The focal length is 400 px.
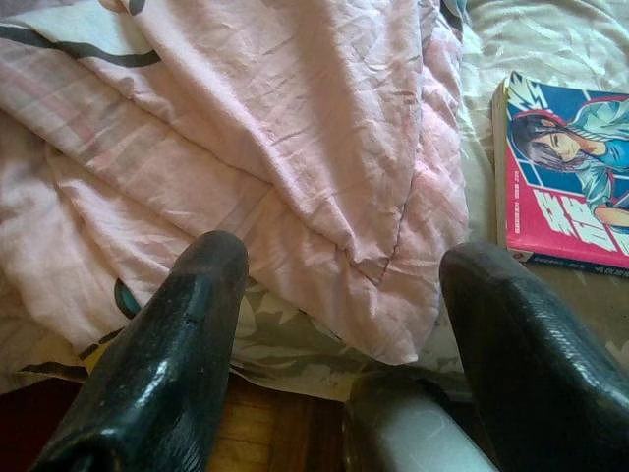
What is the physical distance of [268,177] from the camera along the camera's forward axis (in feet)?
0.716

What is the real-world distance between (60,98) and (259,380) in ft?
0.904

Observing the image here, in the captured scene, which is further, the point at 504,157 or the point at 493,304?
the point at 504,157

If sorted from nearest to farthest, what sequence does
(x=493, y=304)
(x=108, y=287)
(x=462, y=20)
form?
(x=493, y=304) < (x=108, y=287) < (x=462, y=20)

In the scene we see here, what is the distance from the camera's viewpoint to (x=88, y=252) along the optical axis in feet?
0.684

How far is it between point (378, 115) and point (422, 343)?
0.443ft

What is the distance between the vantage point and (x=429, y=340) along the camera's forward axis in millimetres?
245

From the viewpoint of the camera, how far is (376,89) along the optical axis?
0.762ft

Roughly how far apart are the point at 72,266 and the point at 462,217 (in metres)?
0.217

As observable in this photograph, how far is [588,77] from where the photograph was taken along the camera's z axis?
297 millimetres

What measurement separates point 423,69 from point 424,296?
151 mm

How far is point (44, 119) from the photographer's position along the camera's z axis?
0.701ft

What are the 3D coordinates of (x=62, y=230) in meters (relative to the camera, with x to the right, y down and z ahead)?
(-0.137, -0.003, 0.210)

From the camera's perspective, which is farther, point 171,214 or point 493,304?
point 171,214

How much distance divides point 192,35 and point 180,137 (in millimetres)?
67

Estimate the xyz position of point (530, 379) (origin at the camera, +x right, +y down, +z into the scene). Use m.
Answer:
(0.034, 0.023, 0.062)

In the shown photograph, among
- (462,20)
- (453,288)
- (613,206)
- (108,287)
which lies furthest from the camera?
(462,20)

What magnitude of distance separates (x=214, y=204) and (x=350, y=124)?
9.0 centimetres

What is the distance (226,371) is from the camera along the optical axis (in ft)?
0.275

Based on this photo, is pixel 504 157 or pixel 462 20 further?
pixel 462 20

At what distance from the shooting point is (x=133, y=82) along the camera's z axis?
0.745 ft

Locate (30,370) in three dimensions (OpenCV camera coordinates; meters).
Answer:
(-0.186, 0.087, 0.255)

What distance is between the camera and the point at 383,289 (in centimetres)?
22.0
